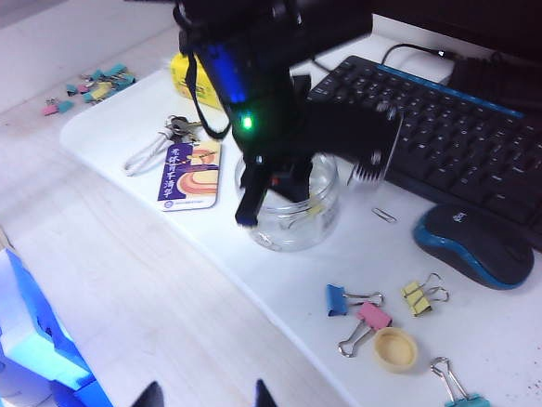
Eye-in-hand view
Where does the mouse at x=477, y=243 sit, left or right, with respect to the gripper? Right!
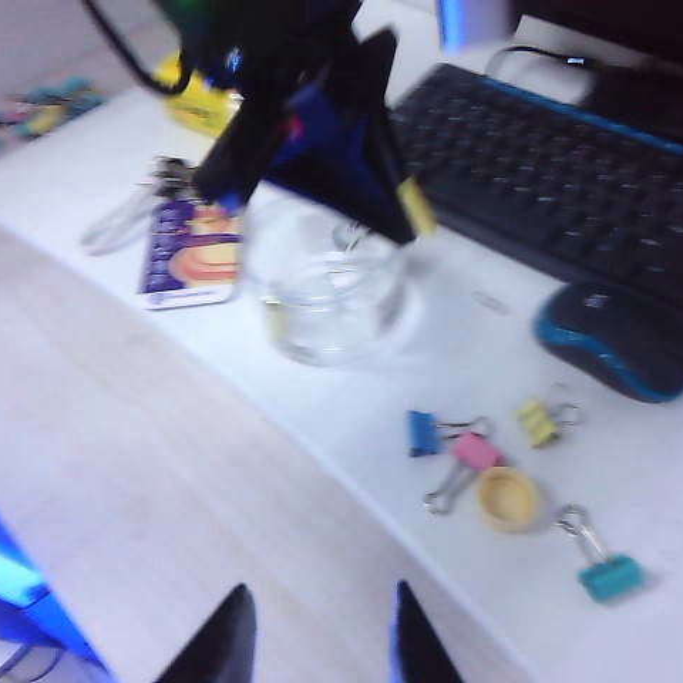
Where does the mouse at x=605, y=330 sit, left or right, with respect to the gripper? Right!
